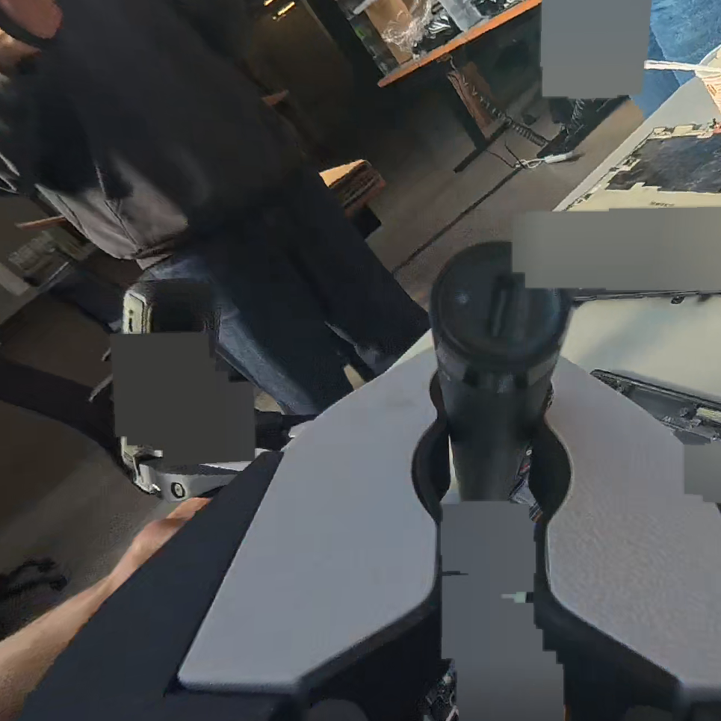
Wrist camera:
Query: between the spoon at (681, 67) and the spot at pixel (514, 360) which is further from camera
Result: The spoon at (681, 67)
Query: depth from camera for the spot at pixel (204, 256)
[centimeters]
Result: 116.4 cm
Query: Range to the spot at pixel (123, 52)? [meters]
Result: 1.068 m
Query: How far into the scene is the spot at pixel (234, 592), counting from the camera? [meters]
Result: 0.076 m
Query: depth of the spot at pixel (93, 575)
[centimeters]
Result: 307.0 cm
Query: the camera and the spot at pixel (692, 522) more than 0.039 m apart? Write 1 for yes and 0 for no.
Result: 1
